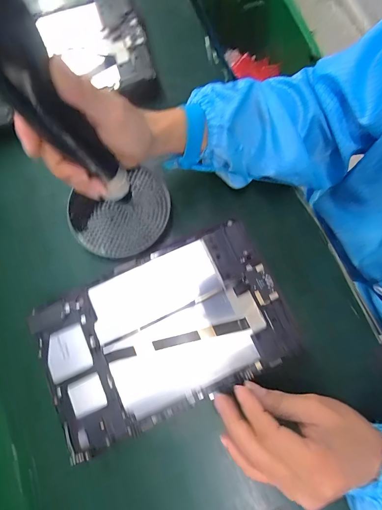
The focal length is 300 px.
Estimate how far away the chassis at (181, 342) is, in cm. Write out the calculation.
Edge pixels: (50, 390), (274, 280)
Real size: about 25.1 cm
Apparent size = sqrt((274 - 50)^2 + (390 - 280)^2) = 250 px
Depth = focal length * real size / apparent size = 300 * 25.1 / 250 = 30.1 cm
